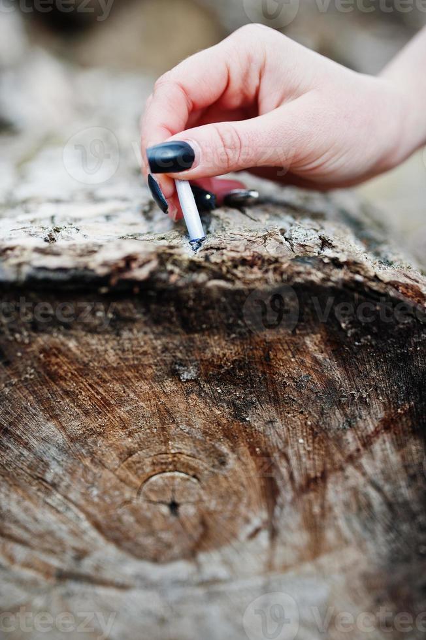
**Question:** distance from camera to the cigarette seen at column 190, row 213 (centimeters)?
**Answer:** 26.5 centimeters or so.

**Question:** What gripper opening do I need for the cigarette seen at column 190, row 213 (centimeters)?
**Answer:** My estimate is 0.6 centimeters.

